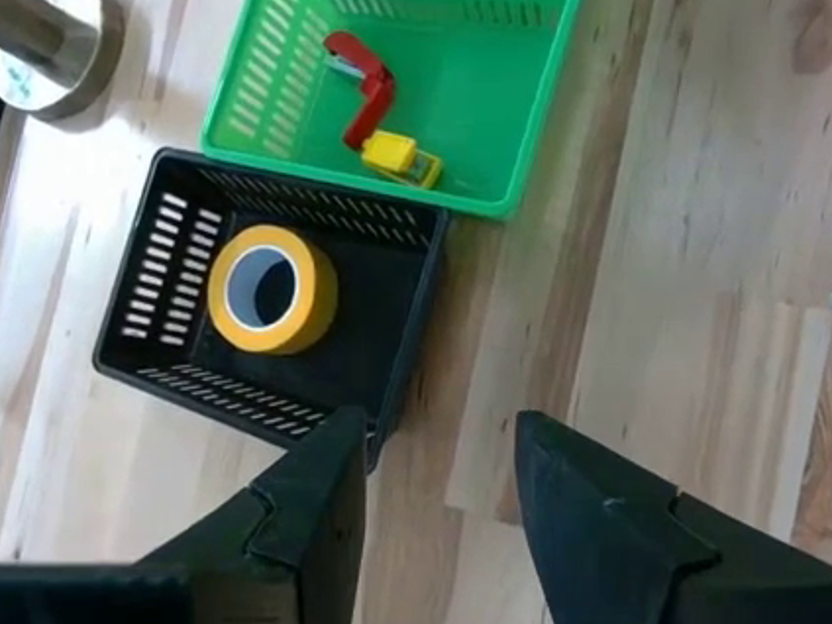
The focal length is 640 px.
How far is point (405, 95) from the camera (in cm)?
31.8
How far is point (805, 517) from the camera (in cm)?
23.5
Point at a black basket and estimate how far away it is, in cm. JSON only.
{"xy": [269, 393], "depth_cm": 32.1}
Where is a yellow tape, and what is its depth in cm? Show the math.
Location: (265, 246)
Opposite edges: (208, 290), (336, 290)
Size in the image = 336 - 208 = 128 px
Physical size ≈ 6.5 cm
Depth = focal length · physical size / size in the image = 640 · 6.5 / 128 = 32.5 cm
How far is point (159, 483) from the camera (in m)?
0.349
